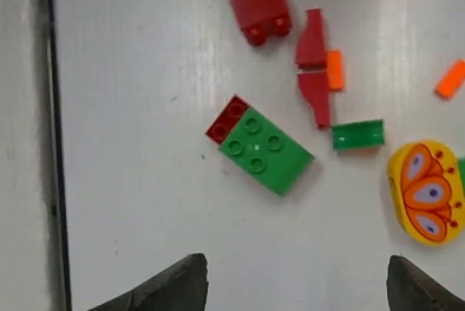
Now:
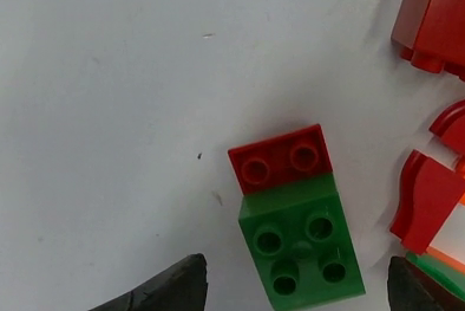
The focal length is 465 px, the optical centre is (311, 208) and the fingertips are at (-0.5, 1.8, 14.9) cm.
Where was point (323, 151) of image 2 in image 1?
[245, 103]
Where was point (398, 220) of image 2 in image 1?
[317, 120]
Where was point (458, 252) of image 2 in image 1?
[365, 116]
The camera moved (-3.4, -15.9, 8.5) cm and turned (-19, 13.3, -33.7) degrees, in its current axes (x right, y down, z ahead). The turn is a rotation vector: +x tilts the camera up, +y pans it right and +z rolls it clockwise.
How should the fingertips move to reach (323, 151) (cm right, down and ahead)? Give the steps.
Match in image 1: (245, 103)
Lens distortion: small
Without the rotation = (245, 103) rotated by (19, -13.3, 33.7) degrees = (252, -140)
Disparity in y = -140 - 151 = -291 px
Pixels from centre = -140 - 208 = -348 px
Depth = (focal length * move down - pixels from centre * move ahead) / disparity = (465 * (-15.9) - (-348) * 8.5) / (-291) = (-7393.5 - (-2958)) / (-291) = -4435.5 / (-291) = 15.2 cm
Right of the camera = (x - centre x) * depth / focal length = (323 - 311) * 15.2 / 465 = 0.4 cm
Down from the camera = (y - centre y) * depth / focal length = (151 - 208) * 15.2 / 465 = -1.9 cm
From the fingertips = (right, down, depth) - fingertips = (0.4, -1.9, 15.2) - (-0.5, 1.8, 14.9) = (0.9, -3.7, 0.3) cm
Is that point where the fingertips would close? no
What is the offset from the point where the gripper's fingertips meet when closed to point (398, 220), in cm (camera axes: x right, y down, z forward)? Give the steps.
Match in image 1: (317, 120)
Lens distortion: small
Without the rotation = (317, 120) rotated by (19, -13.3, 33.7) degrees = (311, -62)
Disparity in y = -62 - 220 = -282 px
Pixels from centre = -62 - 208 = -270 px
Depth = (focal length * move down - pixels from centre * move ahead) / disparity = (465 * (-15.9) - (-270) * 8.5) / (-282) = (-7393.5 - (-2295)) / (-282) = -5098.5 / (-282) = 18.1 cm
Right of the camera = (x - centre x) * depth / focal length = (398 - 311) * 18.1 / 465 = 3.4 cm
Down from the camera = (y - centre y) * depth / focal length = (220 - 208) * 18.1 / 465 = 0.5 cm
From the fingertips = (right, down, depth) - fingertips = (3.4, 0.5, 18.1) - (-0.5, 1.8, 14.9) = (3.9, -1.3, 3.2) cm
Is that point where the fingertips would close? no
